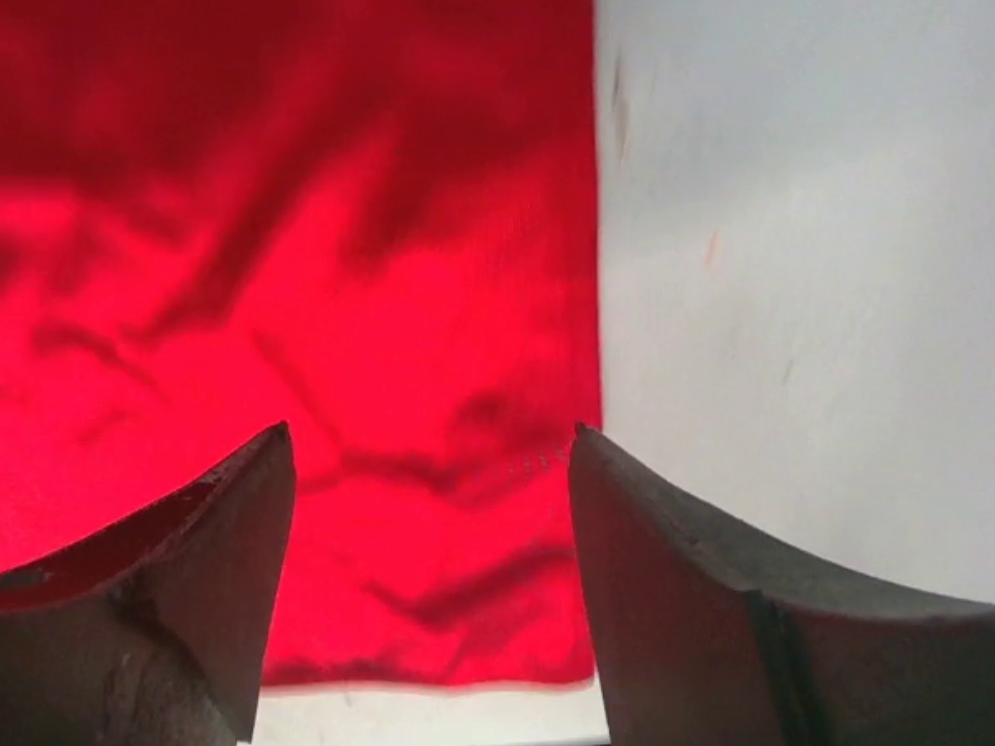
the red cloth near <156, 204> from gripper fingertips = 3.3 in
